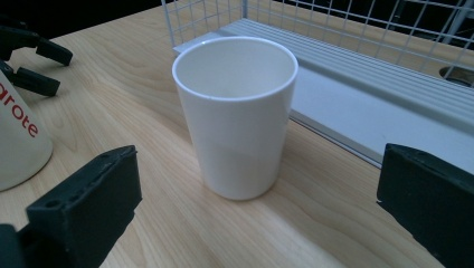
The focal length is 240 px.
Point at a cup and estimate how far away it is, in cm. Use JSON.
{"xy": [234, 72], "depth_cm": 18.4}
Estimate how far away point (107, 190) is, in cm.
6.6
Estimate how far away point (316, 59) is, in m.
0.311
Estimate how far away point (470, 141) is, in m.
0.205
